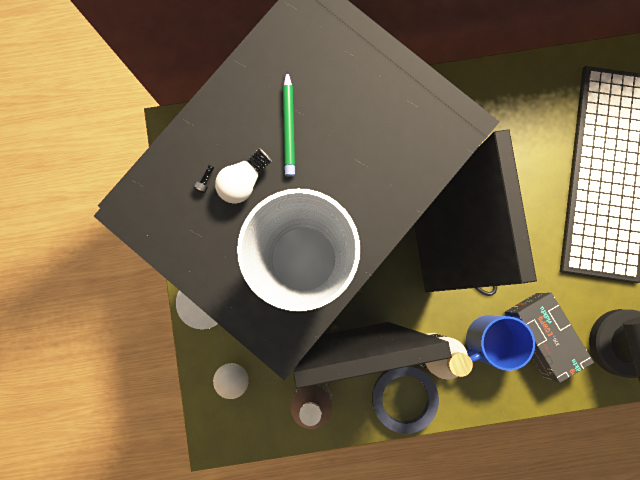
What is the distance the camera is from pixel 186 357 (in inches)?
41.48

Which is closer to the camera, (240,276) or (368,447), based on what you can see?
(240,276)

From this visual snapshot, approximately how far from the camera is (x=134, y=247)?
542 millimetres

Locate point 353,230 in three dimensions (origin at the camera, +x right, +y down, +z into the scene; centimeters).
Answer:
(2.3, -0.7, 43.6)

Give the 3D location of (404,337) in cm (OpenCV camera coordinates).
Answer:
(8.9, 10.3, 66.4)

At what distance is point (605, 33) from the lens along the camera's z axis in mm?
1259

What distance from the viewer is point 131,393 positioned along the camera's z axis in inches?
67.43

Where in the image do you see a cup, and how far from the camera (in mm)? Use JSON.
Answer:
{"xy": [298, 249], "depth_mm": 537}

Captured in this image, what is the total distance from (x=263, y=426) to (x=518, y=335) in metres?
0.442

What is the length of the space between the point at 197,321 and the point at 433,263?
40.5 cm

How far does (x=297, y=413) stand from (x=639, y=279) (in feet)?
2.000

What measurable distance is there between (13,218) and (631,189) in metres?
1.551

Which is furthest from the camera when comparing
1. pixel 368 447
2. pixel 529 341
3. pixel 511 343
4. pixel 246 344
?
pixel 368 447

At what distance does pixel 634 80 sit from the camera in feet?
3.535

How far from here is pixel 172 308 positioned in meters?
1.062

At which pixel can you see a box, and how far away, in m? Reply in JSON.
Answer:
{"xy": [552, 337], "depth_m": 0.976}

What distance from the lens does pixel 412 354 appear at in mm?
531

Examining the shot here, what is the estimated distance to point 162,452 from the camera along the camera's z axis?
1.697 m

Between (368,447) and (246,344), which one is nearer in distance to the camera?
(246,344)
